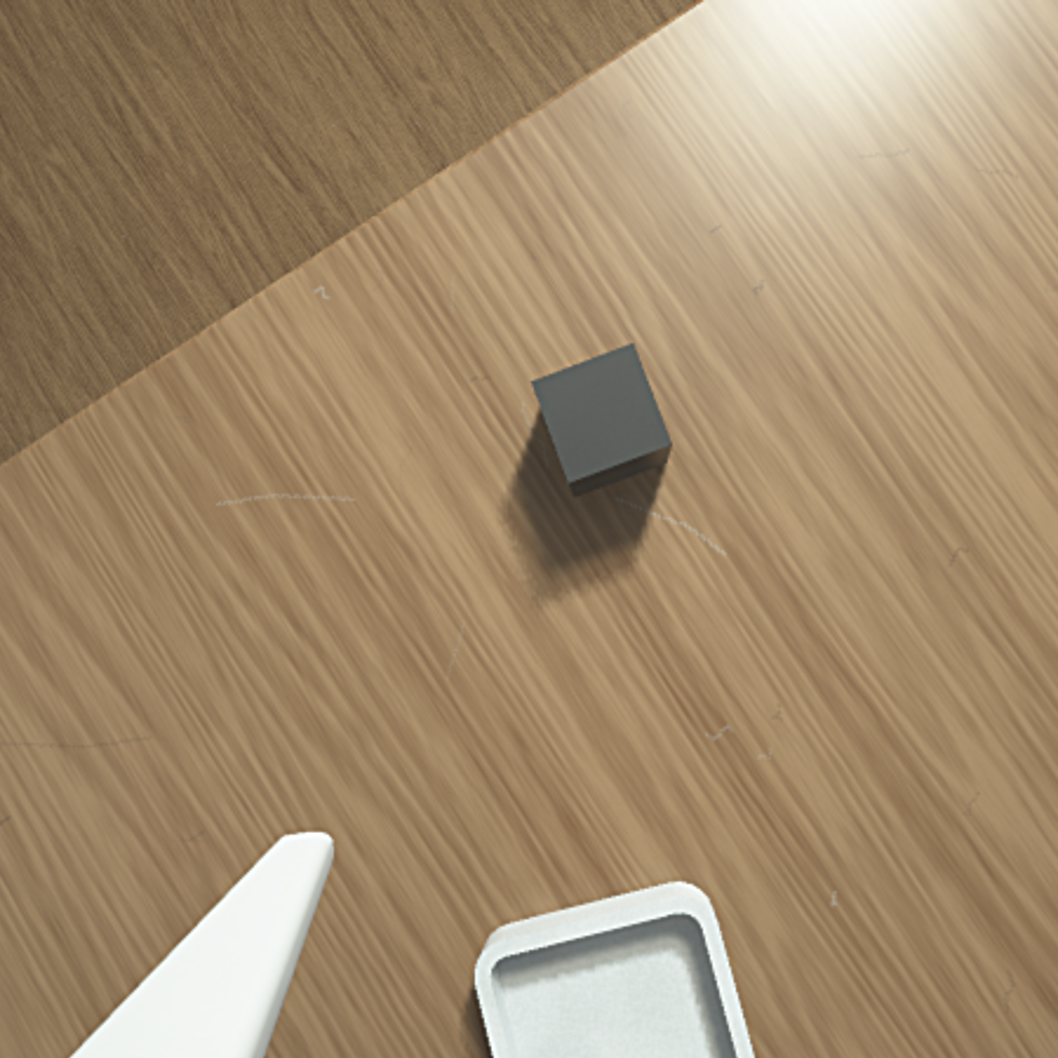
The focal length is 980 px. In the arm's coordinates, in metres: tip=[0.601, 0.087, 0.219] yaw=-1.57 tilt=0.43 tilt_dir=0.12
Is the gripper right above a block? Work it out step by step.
Block: at (603, 419)
Where the gripper would land: (691, 735)
Offset right in the picture ~ -0.020 m
Offset up in the picture ~ 0.072 m
Picture right, in the arm's axes = (cos(yaw), sin(yaw)) = (cos(-1.57), sin(-1.57)) = (0.001, -1.000)
Picture up, in the arm's axes = (-sin(yaw), cos(yaw)) = (1.000, 0.001)
Move = offset right * picture right + offset up * picture up = -0.020 * (0.001, -1.000) + 0.072 * (1.000, 0.001) = (0.072, 0.020) m
New position = tip + move = (0.601, 0.087) + (0.072, 0.020) = (0.673, 0.107) m
Distance to move = sqrt(0.072**2 + 0.020**2) = 0.075 m
Lined up (within 0.02 m)? 0.075 >= 0.02, so no
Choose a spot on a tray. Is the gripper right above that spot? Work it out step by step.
Tray: at (619, 1016)
Where the gripper would land: (691, 735)
Offset right in the picture ~ -0.017 m
Offset up in the picture ~ -0.065 m
Picture right, in the arm's axes = (cos(yaw), sin(yaw)) = (cos(-1.57), sin(-1.57)) = (0.001, -1.000)
Picture up, in the arm's axes = (-sin(yaw), cos(yaw)) = (1.000, 0.001)
Move = offset right * picture right + offset up * picture up = -0.017 * (0.001, -1.000) + (-0.065) * (1.000, 0.001) = (-0.065, 0.017) m
New position = tip + move = (0.601, 0.087) + (-0.065, 0.017) = (0.536, 0.104) m
Distance to move = sqrt((-0.065)**2 + 0.017**2) = 0.067 m
Lined up (within 0.02 m)? 0.067 >= 0.02, so no
